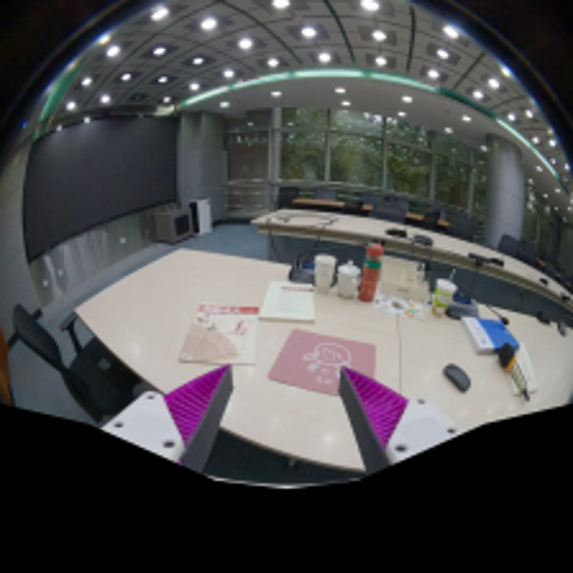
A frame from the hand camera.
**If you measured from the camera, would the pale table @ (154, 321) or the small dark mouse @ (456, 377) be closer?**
small dark mouse

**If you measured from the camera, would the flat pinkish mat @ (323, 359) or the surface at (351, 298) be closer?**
flat pinkish mat @ (323, 359)

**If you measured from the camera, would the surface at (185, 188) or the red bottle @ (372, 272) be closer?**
red bottle @ (372, 272)

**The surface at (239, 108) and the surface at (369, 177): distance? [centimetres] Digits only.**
346.2

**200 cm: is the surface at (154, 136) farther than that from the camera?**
yes

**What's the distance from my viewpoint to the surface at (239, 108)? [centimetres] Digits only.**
380.0

